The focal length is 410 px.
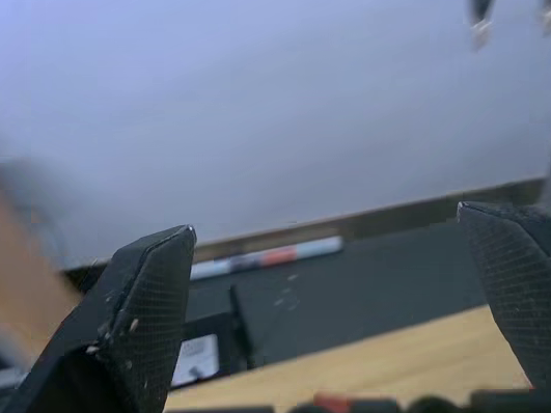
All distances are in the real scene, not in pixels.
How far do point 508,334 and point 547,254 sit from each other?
2.3cm

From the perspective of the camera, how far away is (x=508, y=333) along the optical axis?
81mm

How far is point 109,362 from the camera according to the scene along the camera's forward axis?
0.065m

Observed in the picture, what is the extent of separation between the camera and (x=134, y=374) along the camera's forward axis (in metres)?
0.070

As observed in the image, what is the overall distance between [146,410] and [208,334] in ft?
3.010

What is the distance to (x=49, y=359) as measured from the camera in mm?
64

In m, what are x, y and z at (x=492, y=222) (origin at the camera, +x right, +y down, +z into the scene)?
(0.047, 0.003, 0.087)

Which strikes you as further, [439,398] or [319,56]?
[319,56]

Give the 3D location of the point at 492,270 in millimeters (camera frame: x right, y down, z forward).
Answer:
(48, 14, 88)

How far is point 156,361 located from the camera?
0.253ft

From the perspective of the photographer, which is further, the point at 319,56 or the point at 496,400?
the point at 319,56

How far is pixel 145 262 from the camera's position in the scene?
7.8cm

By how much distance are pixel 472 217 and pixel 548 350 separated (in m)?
0.037

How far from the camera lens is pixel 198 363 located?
90.1cm

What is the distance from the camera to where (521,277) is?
0.075m

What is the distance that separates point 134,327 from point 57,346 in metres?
0.011

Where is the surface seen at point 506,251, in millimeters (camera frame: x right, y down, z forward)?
(47, 9, 80)

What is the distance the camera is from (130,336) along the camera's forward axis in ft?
0.223

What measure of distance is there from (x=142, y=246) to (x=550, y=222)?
0.265ft
